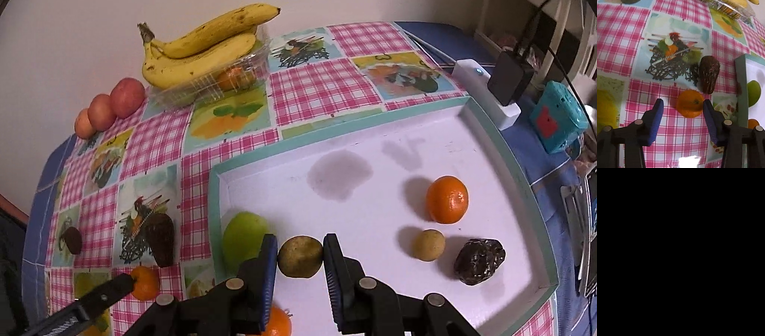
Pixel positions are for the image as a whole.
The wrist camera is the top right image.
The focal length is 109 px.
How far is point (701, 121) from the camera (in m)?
0.148
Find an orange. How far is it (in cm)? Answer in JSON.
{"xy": [690, 104], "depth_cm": 12.1}
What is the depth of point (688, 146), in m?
0.129
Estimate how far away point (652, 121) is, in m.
0.077
